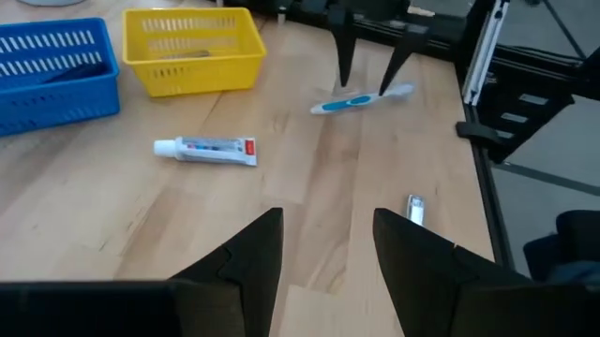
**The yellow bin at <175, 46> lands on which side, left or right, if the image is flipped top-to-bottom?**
left

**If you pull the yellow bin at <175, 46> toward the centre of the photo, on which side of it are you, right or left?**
right

